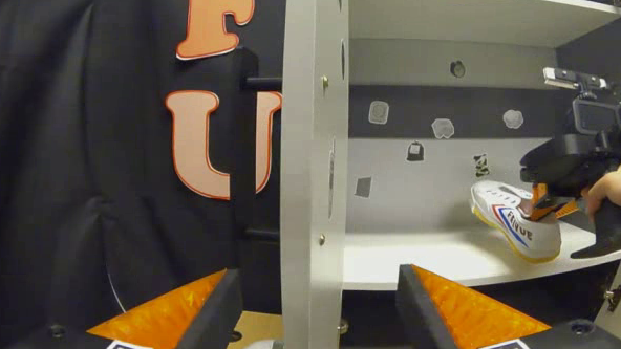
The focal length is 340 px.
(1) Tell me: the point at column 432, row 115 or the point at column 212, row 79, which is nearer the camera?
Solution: The point at column 432, row 115.
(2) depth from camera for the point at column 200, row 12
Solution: About 83.6 cm.
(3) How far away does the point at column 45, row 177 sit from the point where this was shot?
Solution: About 72.3 cm.
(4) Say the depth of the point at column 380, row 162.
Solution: About 67.4 cm.
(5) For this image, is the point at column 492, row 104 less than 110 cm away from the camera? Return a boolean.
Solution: True
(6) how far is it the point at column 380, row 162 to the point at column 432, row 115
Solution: About 15.6 cm.
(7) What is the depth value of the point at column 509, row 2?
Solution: About 38.9 cm.
